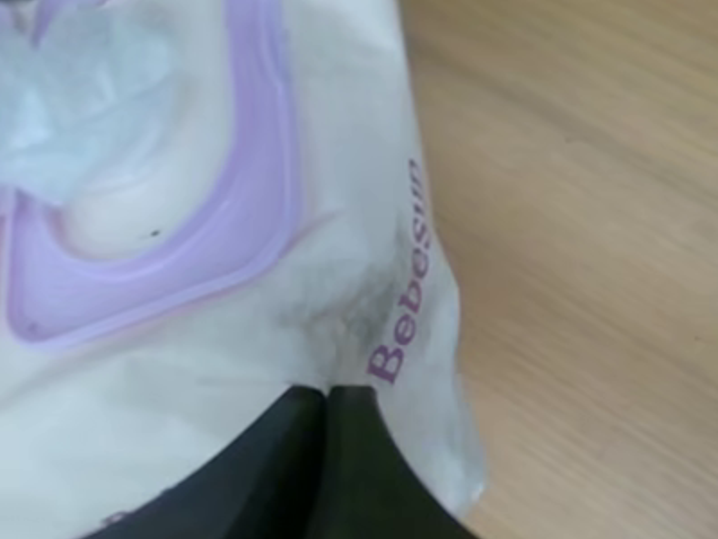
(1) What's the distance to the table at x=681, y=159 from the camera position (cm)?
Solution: 23 cm.
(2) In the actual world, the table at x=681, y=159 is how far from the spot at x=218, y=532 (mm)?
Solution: 218 mm.
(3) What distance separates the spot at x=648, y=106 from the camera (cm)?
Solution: 24 cm.
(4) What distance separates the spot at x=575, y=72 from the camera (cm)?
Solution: 25 cm.
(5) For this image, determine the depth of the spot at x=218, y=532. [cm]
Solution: 7 cm.
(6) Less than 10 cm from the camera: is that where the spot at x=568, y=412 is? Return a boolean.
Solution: False
